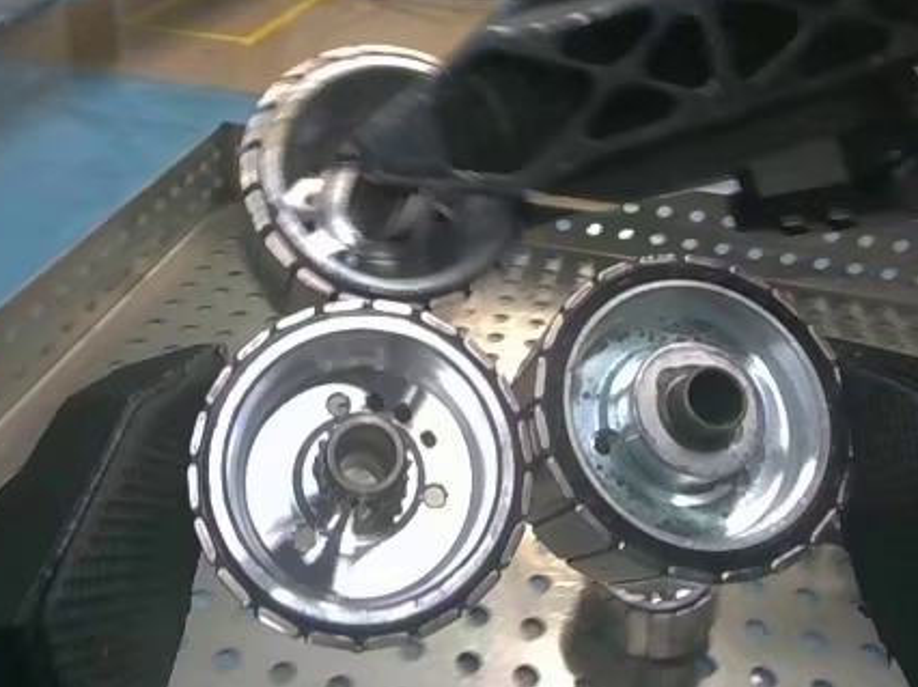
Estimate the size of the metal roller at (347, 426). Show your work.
Real size ≈ 3.5 cm
Endpoints: (323, 307), (391, 645)
Size in the image = √((391 - 323)² + (645 - 307)²) = 345 px
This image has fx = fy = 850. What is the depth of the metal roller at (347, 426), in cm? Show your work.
Depth = focal length × real size / size in the image = 850 × 3.5 / 345 = 8.6 cm
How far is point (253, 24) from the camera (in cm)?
67.1
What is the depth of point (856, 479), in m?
0.089
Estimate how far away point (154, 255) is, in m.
0.353
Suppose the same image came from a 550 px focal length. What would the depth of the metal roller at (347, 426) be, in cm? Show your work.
Depth = focal length × real size / size in the image = 550 × 3.5 / 345 = 5.6 cm
